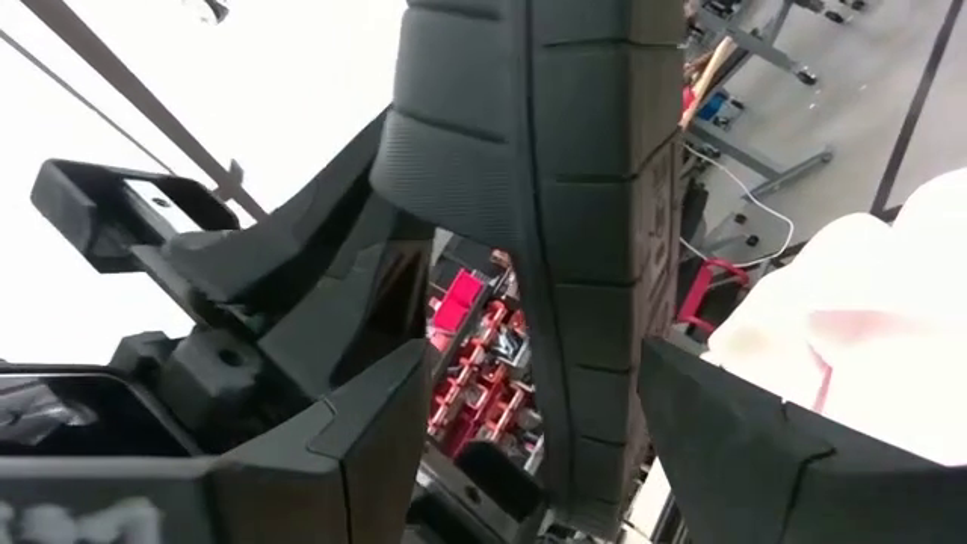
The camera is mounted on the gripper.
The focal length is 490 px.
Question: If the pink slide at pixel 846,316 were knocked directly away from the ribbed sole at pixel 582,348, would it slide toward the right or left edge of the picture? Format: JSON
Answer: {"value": "right"}

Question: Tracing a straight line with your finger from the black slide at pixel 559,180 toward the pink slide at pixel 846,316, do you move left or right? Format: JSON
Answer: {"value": "right"}

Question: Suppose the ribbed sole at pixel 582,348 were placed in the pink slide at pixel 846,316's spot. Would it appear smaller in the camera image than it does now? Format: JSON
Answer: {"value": "yes"}

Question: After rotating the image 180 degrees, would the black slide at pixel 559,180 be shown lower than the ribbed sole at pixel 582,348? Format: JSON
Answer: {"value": "yes"}

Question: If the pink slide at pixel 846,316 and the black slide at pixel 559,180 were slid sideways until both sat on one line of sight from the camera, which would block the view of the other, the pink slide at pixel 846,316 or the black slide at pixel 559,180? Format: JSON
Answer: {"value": "the black slide"}

